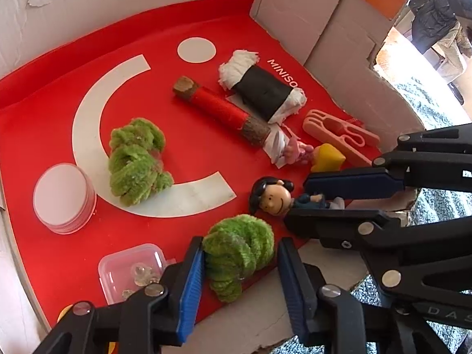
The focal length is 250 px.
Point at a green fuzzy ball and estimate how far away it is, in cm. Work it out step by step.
Pixel: (238, 255)
Endpoints: (209, 229), (255, 273)
Apparent size = sqrt((255 - 209)^2 + (273 - 229)^2) = 64 px
Physical size ≈ 2.9 cm
Distance from the camera = focal length * physical size / apparent size = 250 * 2.9 / 64 = 11.3 cm
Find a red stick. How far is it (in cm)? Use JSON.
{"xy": [221, 114], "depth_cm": 15.6}
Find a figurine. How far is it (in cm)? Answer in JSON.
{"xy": [274, 198], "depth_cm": 13.6}
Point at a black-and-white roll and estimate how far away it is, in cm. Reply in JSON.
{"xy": [262, 90], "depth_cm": 16.0}
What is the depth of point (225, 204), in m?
0.143
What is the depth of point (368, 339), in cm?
6.0
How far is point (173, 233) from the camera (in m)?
0.129
